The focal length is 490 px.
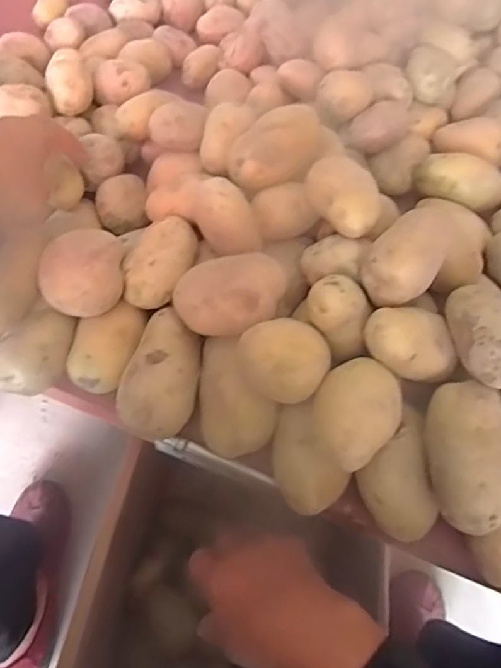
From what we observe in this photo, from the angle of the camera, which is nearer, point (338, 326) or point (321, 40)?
point (338, 326)

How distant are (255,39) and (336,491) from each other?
47.4 centimetres

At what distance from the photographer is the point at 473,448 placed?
0.978 ft

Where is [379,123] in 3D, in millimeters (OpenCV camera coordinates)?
(125, -205, 456)

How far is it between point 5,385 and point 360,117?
15.73 inches

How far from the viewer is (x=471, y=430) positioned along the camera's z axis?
0.306m

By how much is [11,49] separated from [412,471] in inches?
23.80

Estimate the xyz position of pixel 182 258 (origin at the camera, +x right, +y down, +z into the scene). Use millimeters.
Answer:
(-54, -60, 377)

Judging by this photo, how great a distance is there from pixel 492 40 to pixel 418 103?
16.9 centimetres

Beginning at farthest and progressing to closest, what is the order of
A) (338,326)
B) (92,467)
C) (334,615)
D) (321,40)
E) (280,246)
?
(92,467), (321,40), (280,246), (338,326), (334,615)

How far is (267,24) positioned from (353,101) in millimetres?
145

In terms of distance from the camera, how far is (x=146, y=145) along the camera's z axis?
470mm

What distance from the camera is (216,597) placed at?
34.1 centimetres

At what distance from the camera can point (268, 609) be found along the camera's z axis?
320 mm

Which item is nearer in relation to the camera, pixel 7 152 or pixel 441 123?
pixel 7 152

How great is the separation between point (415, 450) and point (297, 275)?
157 millimetres

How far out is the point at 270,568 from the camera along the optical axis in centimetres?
33.2

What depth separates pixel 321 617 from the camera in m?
0.304

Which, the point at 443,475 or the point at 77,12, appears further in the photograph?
the point at 77,12

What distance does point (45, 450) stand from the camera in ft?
2.554

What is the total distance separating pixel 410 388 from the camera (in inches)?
14.72

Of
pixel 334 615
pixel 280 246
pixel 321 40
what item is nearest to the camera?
pixel 334 615

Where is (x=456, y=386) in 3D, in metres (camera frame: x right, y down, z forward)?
(0.136, 0.033, 0.331)
